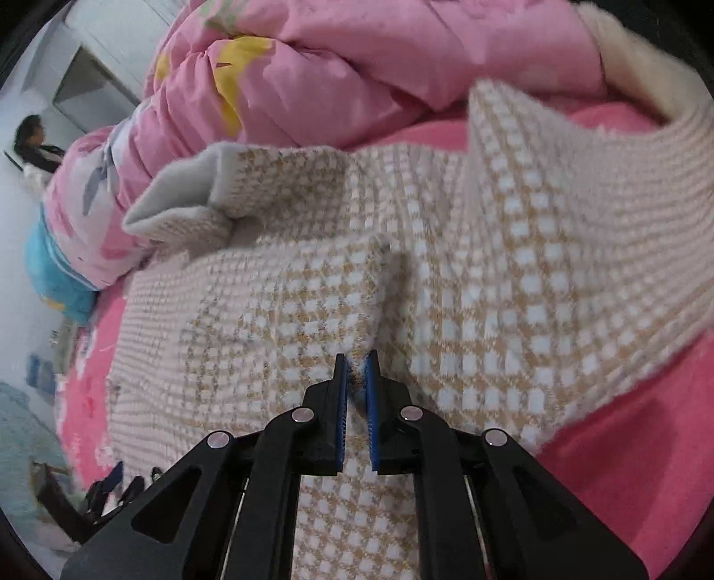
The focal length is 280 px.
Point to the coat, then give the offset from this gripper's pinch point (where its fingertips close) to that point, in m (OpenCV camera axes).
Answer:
(513, 268), offset (0.068, -0.048, -0.025)

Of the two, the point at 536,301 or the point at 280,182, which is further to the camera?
the point at 280,182

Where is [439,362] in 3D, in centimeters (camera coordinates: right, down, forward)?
(3.9, 3.1, 11.9)

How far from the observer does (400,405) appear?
0.288 ft

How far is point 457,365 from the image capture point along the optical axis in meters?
0.116

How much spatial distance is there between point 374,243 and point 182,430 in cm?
19.1

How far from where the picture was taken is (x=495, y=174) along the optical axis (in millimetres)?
109

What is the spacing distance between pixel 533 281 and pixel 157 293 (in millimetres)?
352

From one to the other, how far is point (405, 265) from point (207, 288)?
0.540 ft

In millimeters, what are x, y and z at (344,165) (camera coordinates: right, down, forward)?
(-7, -97, 190)

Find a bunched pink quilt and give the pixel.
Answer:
[357,54]

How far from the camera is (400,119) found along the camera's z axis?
8.05 inches

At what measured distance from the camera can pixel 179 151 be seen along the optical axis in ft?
0.700

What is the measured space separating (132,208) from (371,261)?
22.8 cm

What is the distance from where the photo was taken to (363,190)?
0.182 meters

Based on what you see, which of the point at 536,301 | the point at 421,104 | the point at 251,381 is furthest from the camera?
the point at 421,104

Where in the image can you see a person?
(36,147)

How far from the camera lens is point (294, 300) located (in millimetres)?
155

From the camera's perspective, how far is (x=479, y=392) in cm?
10.7

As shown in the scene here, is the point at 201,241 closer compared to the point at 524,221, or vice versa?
the point at 524,221
